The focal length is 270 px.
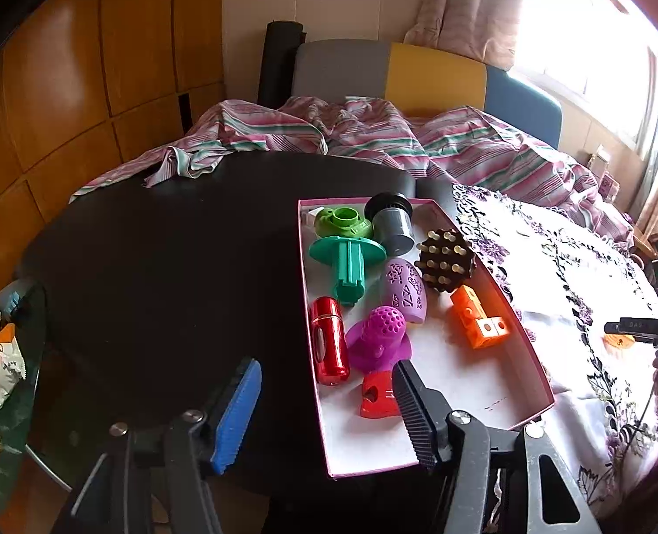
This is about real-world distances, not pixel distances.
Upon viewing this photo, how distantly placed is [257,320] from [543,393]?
0.268m

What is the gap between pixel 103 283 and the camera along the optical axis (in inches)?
10.49

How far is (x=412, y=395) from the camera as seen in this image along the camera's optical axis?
0.088m

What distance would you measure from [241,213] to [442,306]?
0.294 meters

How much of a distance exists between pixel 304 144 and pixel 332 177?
0.694 ft

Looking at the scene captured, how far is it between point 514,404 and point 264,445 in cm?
20.9

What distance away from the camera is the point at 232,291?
0.264 meters

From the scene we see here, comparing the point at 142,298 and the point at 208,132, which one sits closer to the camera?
the point at 142,298

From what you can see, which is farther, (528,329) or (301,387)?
(528,329)

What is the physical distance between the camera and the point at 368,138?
0.659 m

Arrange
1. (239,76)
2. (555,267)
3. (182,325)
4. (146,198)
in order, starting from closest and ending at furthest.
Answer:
(182,325), (555,267), (146,198), (239,76)

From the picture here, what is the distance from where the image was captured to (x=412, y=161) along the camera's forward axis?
2.065 ft

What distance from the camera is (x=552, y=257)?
1.146 ft

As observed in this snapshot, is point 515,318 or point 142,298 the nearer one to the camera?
point 515,318

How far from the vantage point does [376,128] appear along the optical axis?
0.667 m

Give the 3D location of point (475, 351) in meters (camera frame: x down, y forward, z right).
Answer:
(0.074, 0.210, 0.135)

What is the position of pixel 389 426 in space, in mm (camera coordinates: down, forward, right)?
(113, 165, 44)

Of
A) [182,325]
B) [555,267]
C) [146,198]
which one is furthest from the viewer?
[146,198]

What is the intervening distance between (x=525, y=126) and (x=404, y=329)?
3.556 ft

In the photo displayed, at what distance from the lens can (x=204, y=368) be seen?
7.84 inches

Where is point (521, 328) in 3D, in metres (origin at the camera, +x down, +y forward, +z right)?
(0.051, 0.196, 0.177)

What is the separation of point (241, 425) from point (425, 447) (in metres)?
0.066

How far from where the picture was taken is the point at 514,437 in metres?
0.060
